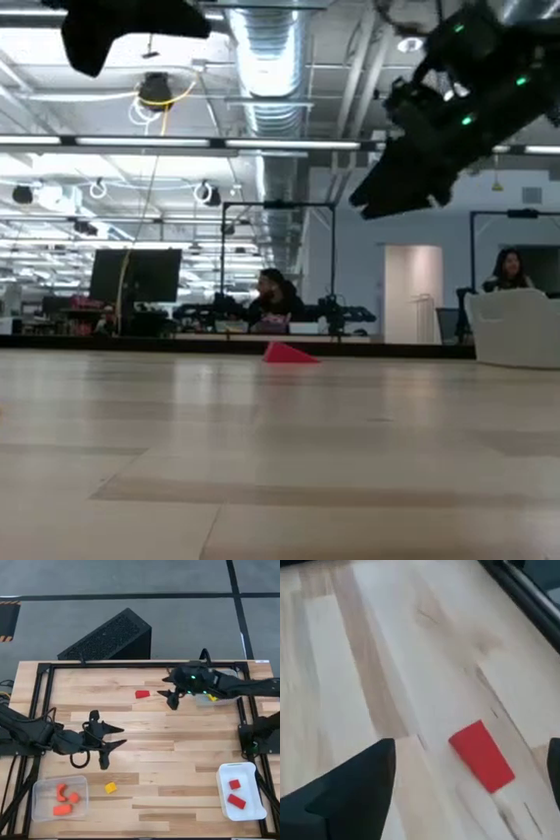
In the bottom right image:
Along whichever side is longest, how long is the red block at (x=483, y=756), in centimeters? 6.1
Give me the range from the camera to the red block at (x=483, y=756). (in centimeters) 27.9
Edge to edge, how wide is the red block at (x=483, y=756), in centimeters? 3.2
